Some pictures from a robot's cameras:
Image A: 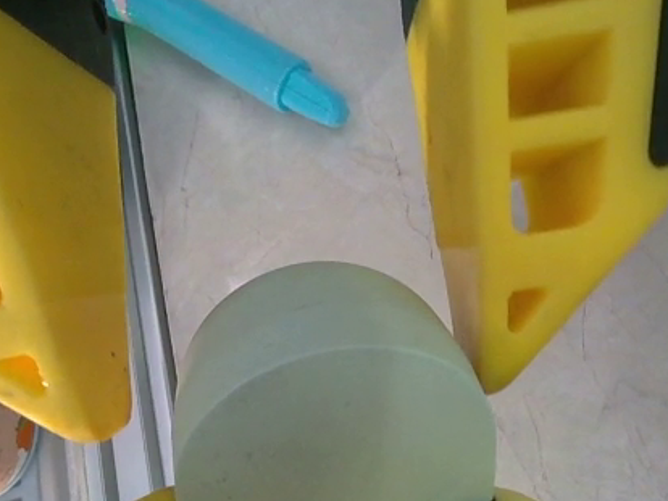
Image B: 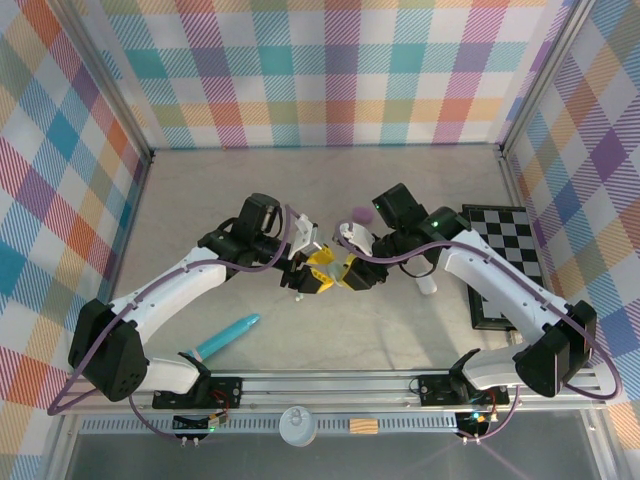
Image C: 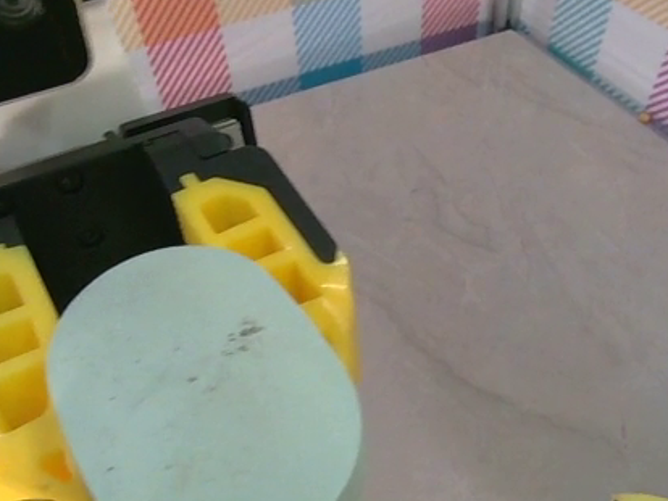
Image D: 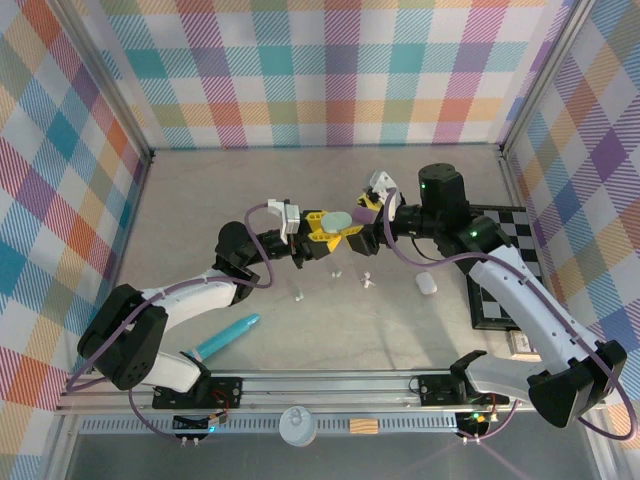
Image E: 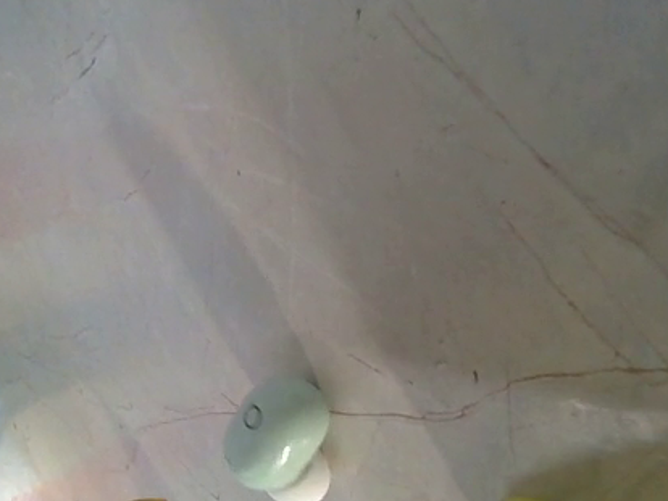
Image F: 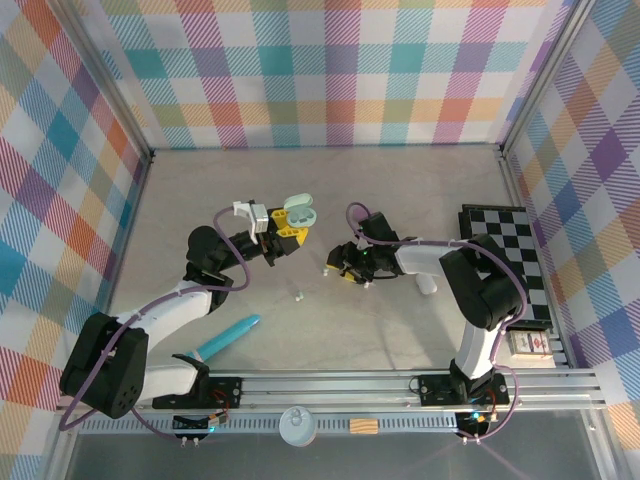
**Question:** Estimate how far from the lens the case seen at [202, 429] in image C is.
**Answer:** Its depth is about 8.7cm.

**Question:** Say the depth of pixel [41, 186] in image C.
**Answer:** I'd say 14.7cm.

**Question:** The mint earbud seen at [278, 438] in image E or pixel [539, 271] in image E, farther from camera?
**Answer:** It would be the mint earbud seen at [278, 438] in image E.

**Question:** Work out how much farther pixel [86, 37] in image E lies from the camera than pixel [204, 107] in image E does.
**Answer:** I'd say 2.1cm.

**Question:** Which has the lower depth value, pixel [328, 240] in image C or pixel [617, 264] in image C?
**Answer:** Should be pixel [328, 240] in image C.

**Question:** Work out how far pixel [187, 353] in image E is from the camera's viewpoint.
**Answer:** Looks like 14.5cm.

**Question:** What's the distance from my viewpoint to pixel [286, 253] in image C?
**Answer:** 13.1cm, roughly.

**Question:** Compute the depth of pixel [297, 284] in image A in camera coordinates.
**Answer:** Looks like 8.4cm.

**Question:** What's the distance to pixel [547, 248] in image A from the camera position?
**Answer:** The camera is 7.3cm from pixel [547, 248] in image A.

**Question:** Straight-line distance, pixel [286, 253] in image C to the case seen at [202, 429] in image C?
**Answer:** About 5.1cm, straight-line.

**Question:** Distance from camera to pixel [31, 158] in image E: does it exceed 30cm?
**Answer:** No

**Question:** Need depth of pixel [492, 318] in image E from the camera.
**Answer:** Around 8.2cm.

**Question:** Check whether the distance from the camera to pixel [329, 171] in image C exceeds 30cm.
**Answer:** Yes

